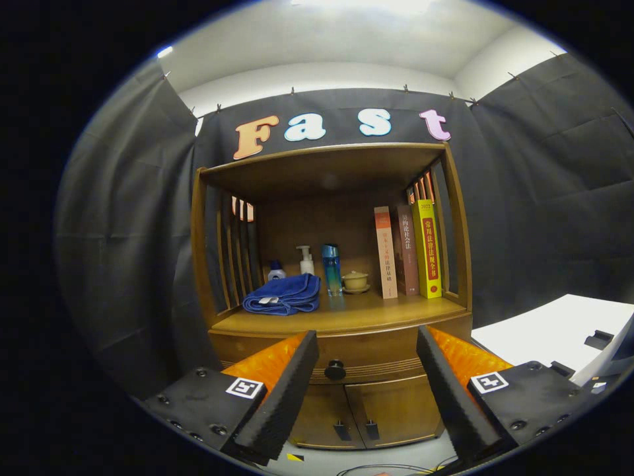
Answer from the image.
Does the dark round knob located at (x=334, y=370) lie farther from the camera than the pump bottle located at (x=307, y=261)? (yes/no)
No
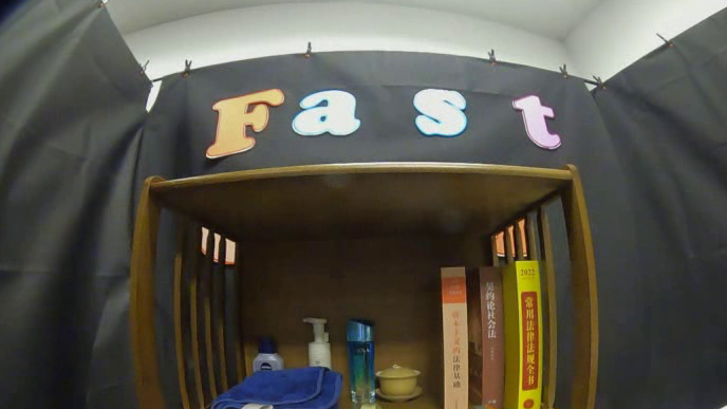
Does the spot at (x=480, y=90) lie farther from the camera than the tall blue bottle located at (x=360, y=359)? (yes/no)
Yes
